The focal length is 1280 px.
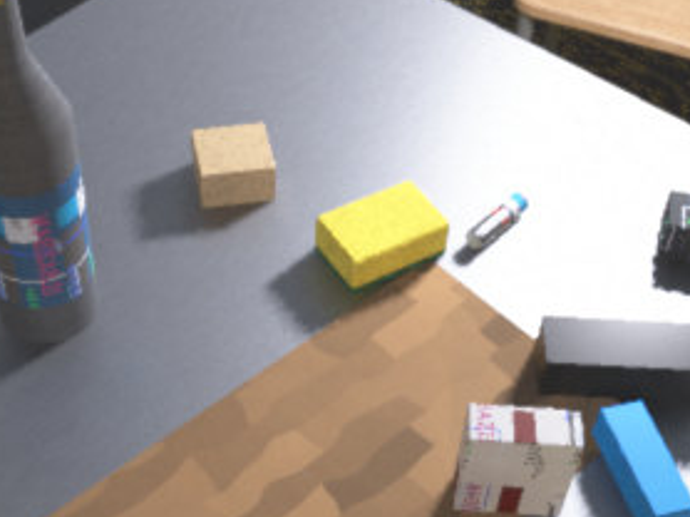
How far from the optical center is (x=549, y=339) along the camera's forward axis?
939mm

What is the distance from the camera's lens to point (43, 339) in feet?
3.138

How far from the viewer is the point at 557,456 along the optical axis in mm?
826

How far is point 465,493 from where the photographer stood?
86.1 cm

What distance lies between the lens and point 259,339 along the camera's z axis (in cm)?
97.5

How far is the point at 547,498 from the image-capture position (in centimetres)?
86.1

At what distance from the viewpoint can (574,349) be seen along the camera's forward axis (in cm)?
93.4

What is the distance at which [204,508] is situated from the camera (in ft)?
2.841
